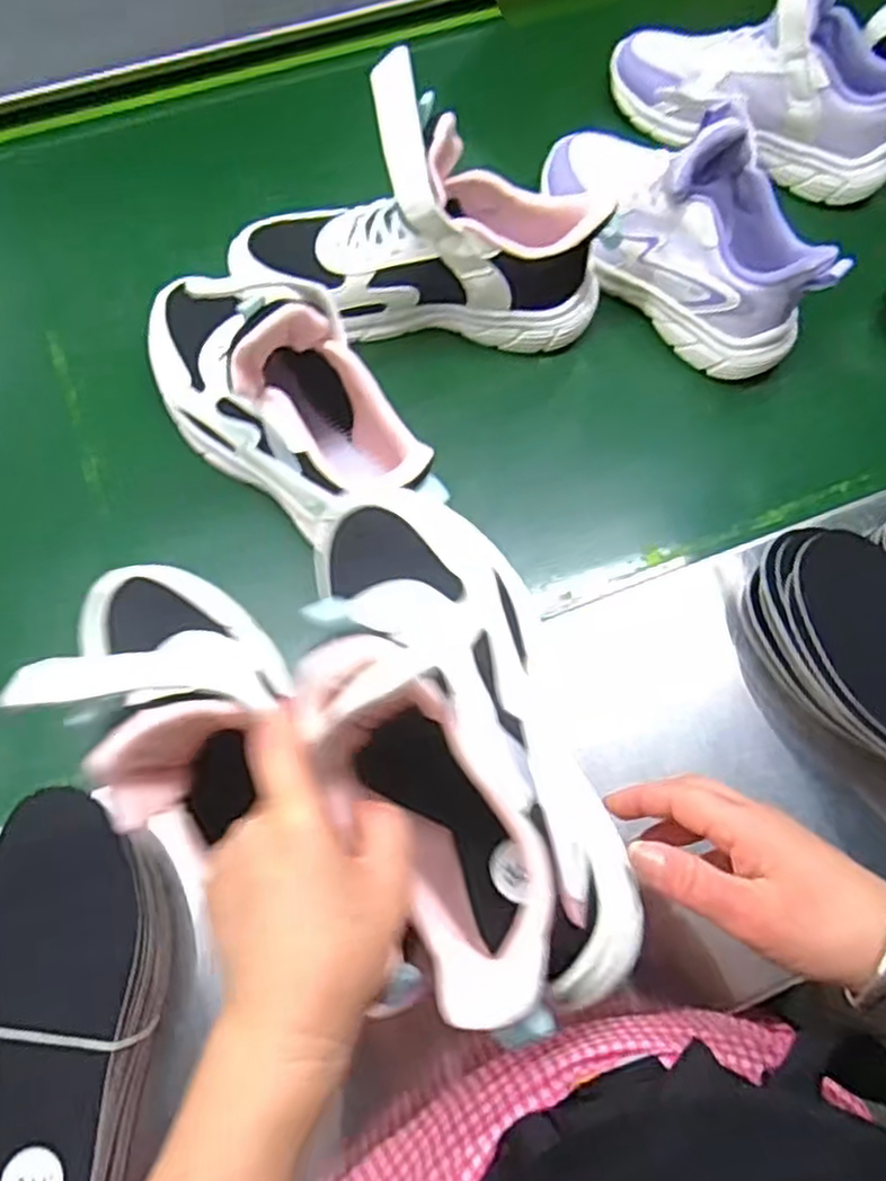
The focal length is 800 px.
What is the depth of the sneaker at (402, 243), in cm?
54.0
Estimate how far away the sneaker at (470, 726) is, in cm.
36.0
